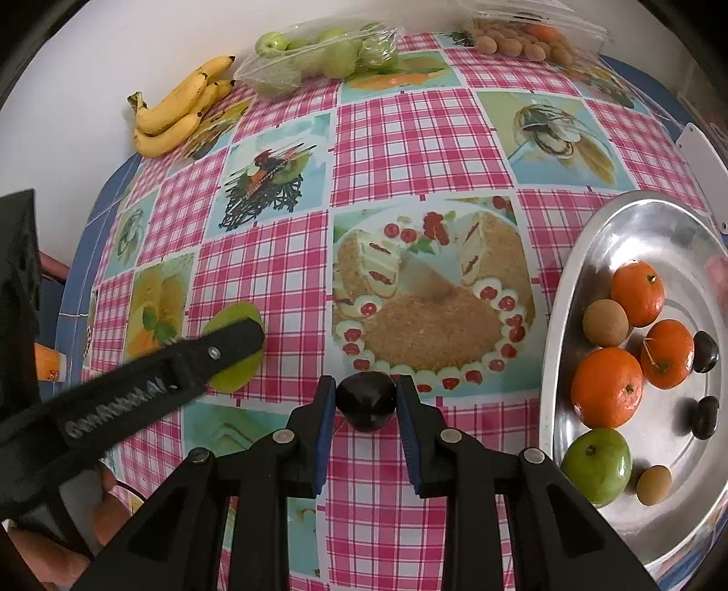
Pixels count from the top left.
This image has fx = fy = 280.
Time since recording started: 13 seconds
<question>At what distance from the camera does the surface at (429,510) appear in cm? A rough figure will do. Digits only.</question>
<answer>12</answer>
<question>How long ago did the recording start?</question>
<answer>13 seconds ago</answer>
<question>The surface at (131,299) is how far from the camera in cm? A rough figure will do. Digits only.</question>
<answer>23</answer>
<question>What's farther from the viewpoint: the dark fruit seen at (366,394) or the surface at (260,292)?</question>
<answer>surface at (260,292)</answer>
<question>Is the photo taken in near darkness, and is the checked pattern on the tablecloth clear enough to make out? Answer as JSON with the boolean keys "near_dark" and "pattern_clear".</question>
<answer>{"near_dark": false, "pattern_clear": true}</answer>
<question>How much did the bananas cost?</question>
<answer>I can't tell from the photo what the bananas cost.</answer>
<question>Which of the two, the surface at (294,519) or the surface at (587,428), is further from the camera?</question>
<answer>surface at (294,519)</answer>
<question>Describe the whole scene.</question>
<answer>A black two-fingered gripper is held over a table covered with a pink and white checked cloth printed with food pictures. A metal bowl of mixed round fruit sits on the right, while bananas and clear containers of fruit are at the back. A hand is partly visible at the lower left.</answer>
